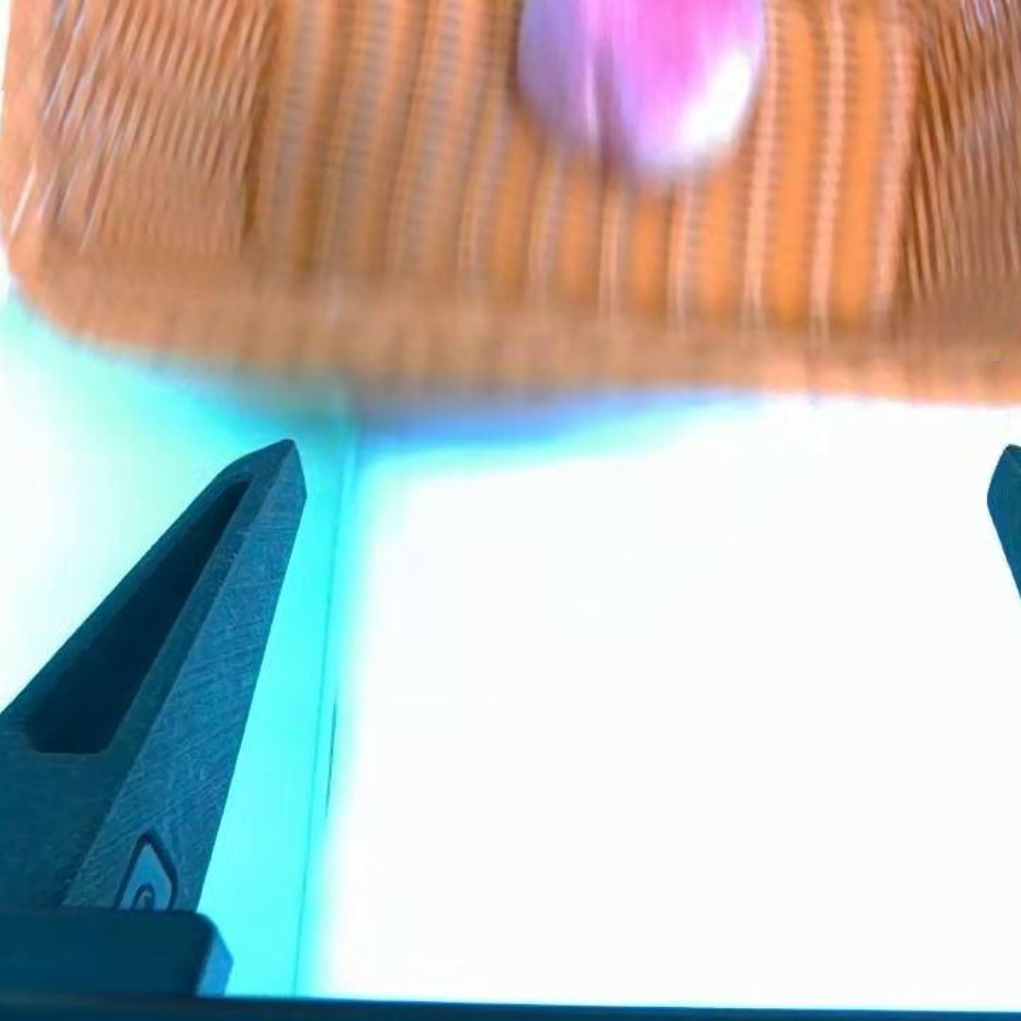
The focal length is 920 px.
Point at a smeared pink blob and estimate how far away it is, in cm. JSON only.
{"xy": [643, 71], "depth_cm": 30.4}
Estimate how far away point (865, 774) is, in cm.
31.6
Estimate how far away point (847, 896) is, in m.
0.313
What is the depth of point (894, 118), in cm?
32.1
